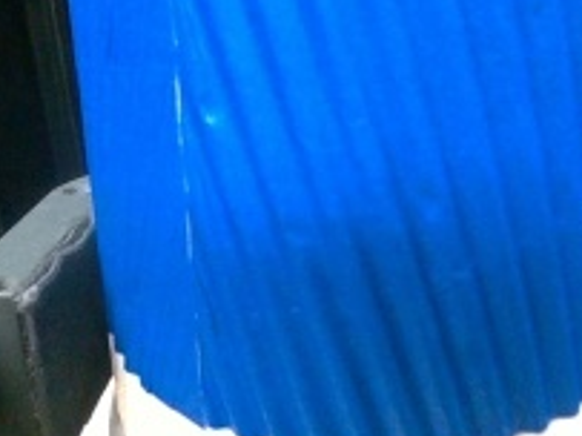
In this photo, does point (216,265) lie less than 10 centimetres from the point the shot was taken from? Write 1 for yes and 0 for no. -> 1
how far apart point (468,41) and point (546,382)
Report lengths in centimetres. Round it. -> 3
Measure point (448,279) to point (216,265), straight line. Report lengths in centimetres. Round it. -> 2
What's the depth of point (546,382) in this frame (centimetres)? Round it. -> 6
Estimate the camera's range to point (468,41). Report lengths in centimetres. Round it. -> 5
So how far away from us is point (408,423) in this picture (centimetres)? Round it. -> 6
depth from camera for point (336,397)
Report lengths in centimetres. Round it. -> 6
